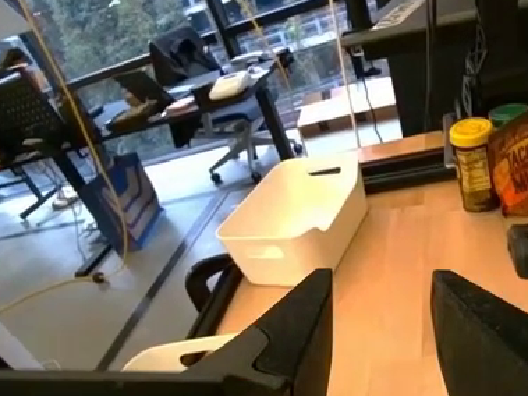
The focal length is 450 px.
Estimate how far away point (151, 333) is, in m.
2.001
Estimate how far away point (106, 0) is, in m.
3.264
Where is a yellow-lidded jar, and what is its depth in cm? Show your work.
Pixel: (471, 130)
Opposite edges: (470, 118), (477, 211)
Span in pixels = sqrt((477 - 470)^2 + (211 - 118)^2) = 93 px
Real span ≈ 11.3 cm
Depth = focal length * real span / span in pixels = 450 * 11.3 / 93 = 54.7 cm
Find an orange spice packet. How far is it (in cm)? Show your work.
Pixel: (517, 147)
Opposite edges: (514, 119), (523, 215)
Span in pixels = sqrt((523 - 514)^2 + (215 - 119)^2) = 96 px
Real span ≈ 11.1 cm
Depth = focal length * real span / span in pixels = 450 * 11.1 / 96 = 52.0 cm
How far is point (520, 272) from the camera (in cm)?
23.5
